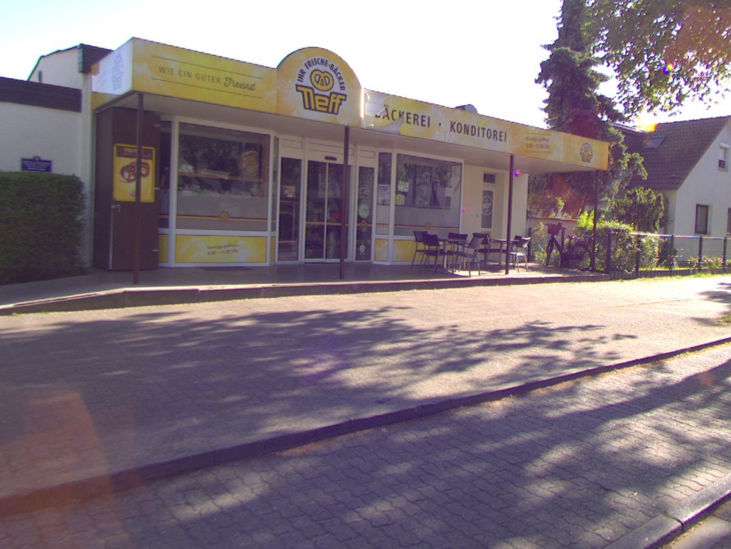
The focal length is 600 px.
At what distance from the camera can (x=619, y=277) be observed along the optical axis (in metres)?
15.2

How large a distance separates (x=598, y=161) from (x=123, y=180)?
443 inches

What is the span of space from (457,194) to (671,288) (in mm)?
5656

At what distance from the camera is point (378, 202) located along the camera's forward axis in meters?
13.6

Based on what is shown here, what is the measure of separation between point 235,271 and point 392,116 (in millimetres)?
3921

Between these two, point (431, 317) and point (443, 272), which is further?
point (443, 272)

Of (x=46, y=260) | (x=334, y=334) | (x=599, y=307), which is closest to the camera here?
(x=334, y=334)

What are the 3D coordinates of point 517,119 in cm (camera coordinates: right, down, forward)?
(342, -334, 1307)

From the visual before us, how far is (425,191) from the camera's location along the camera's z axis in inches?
560

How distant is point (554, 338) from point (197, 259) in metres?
6.56

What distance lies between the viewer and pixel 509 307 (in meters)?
9.35

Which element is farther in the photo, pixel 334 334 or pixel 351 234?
pixel 351 234

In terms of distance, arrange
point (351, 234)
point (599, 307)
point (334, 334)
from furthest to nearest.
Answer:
1. point (351, 234)
2. point (599, 307)
3. point (334, 334)

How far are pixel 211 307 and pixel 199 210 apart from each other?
132 inches

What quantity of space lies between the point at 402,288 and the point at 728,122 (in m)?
22.2

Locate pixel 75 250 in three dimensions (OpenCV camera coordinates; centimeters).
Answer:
(-492, -41, 1050)

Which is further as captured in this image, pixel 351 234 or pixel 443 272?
pixel 351 234

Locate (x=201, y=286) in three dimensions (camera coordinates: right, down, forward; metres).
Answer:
(-2.33, 0.17, 8.73)

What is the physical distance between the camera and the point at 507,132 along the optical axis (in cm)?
1282

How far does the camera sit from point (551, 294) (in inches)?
435

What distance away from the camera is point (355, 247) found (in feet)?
50.6

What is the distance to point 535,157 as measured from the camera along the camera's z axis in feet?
47.7

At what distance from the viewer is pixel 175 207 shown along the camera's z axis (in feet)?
34.8
